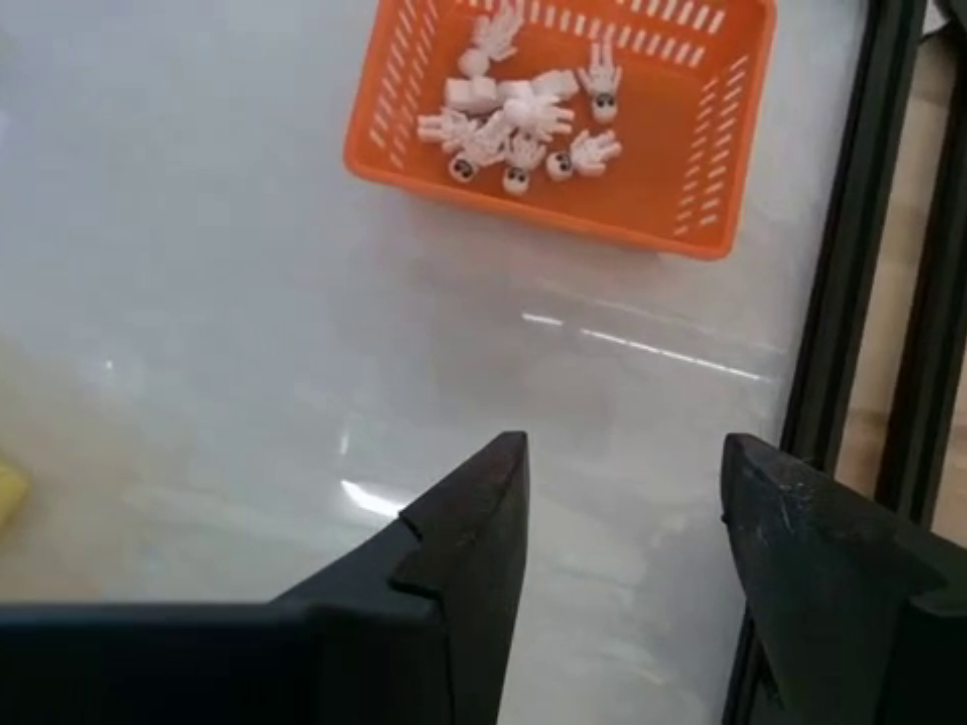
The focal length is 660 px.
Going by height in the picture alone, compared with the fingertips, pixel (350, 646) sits lower.
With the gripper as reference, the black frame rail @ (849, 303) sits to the right.
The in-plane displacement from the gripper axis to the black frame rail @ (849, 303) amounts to 11.7cm to the right and 2.8cm down.
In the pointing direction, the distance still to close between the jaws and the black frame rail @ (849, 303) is 20.7cm.
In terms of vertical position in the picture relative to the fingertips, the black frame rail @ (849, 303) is further up.
